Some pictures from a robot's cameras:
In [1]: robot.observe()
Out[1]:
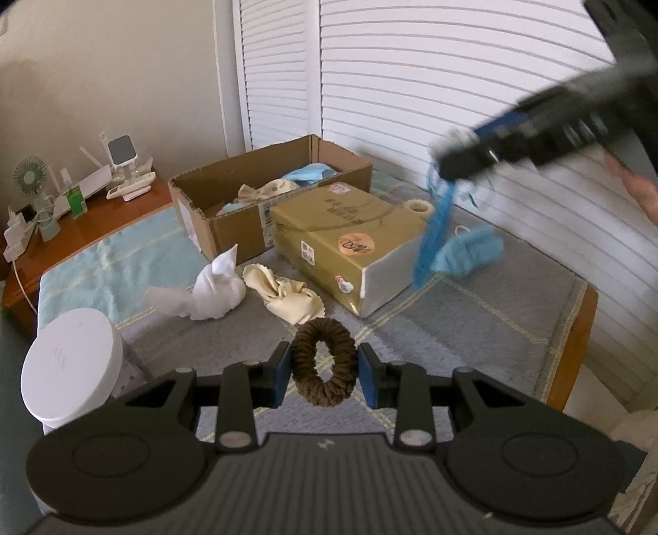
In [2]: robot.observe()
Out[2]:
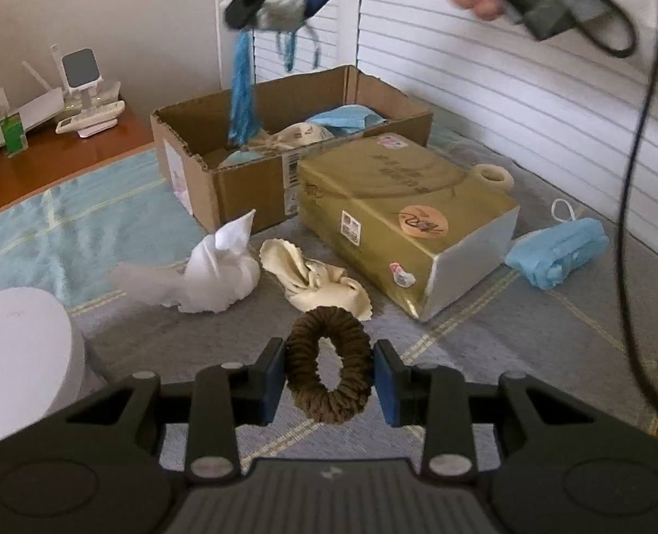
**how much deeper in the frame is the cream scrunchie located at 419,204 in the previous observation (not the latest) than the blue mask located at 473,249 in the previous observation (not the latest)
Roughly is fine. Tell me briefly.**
Roughly 9 centimeters farther from the camera.

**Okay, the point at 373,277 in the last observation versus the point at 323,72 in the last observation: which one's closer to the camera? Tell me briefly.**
The point at 373,277 in the last observation is nearer the lens.

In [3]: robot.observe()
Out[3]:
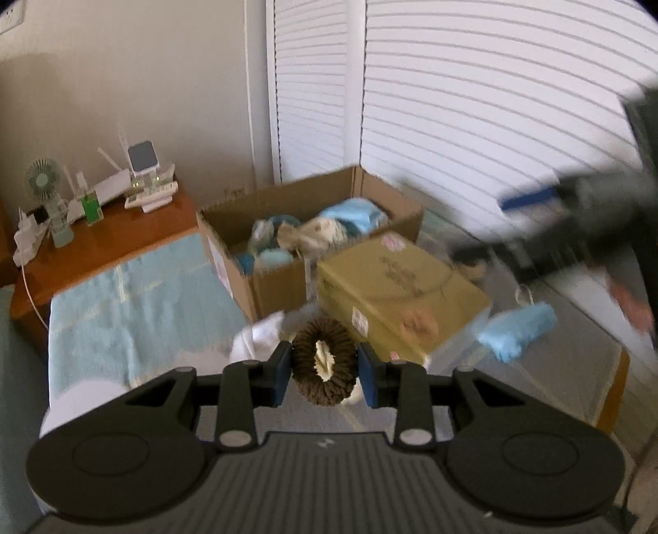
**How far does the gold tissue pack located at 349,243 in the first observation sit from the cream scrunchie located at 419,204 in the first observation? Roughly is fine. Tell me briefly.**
About 17 centimeters, straight-line.

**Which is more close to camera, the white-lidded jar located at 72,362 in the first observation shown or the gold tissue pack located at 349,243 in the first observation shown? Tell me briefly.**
The white-lidded jar is the nearer one.

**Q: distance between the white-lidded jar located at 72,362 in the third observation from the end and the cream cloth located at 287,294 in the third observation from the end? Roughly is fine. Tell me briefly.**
Just about 18 centimeters.

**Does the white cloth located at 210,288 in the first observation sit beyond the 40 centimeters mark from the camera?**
No

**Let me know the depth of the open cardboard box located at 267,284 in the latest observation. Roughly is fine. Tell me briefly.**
Roughly 25 centimeters.

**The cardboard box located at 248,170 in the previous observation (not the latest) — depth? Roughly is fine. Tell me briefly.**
26 centimeters or so.

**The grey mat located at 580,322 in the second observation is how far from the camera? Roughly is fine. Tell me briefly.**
It's 24 centimeters away.

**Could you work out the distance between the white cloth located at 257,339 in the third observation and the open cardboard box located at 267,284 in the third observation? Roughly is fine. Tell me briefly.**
About 5 centimeters.

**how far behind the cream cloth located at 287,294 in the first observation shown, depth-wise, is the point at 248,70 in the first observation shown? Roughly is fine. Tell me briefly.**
Roughly 49 centimeters.

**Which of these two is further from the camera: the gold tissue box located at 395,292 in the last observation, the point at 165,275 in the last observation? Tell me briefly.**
It's the point at 165,275 in the last observation.

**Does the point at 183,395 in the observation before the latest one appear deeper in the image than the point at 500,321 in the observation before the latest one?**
No

